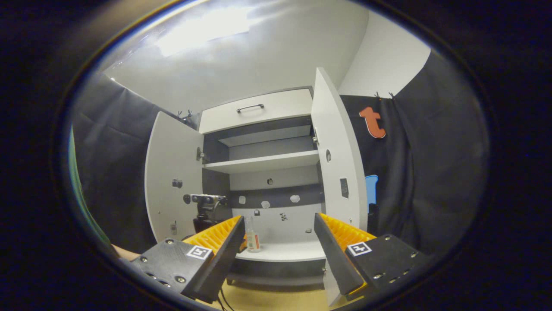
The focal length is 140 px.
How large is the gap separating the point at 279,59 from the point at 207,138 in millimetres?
1903

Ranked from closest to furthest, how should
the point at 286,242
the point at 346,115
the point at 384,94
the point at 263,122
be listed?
1. the point at 346,115
2. the point at 263,122
3. the point at 286,242
4. the point at 384,94

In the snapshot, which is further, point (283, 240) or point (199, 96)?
point (199, 96)

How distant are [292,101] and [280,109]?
0.215 feet

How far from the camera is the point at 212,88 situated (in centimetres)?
189.0

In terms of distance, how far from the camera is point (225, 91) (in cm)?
203.3

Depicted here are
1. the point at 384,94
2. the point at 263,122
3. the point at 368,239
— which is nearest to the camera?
the point at 368,239

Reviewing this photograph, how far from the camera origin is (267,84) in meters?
2.07

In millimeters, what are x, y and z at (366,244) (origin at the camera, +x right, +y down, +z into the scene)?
(61, 66, 61)

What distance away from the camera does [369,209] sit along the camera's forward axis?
0.67 m

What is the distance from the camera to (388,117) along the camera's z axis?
79.7cm

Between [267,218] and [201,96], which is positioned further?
[201,96]

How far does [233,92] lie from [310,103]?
2.13m

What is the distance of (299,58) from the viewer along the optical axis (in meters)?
1.54

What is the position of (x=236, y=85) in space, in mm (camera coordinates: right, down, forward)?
(-680, -1402, 1948)

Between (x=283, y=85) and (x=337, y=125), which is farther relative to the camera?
(x=283, y=85)

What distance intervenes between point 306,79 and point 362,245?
2605mm

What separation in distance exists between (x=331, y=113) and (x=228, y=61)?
6.833 feet

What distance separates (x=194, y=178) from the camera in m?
0.44

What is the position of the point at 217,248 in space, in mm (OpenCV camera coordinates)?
(-44, 75, 76)

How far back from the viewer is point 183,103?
2.00 meters

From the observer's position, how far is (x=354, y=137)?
19.0cm

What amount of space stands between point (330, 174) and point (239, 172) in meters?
0.51
